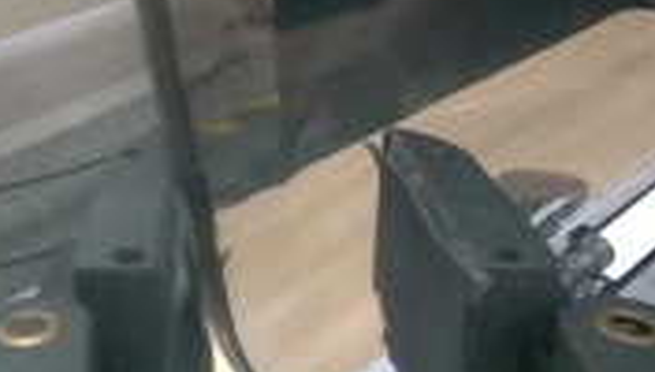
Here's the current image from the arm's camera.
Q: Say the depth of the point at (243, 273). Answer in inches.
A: Around 4.2 inches.
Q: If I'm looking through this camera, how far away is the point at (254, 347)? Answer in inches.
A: Maybe 4.2 inches.
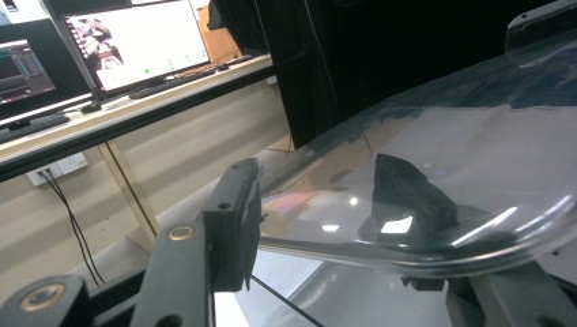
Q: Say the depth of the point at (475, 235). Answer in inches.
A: Around 2.6 inches.
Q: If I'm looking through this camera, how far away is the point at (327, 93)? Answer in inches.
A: Maybe 55.1 inches.
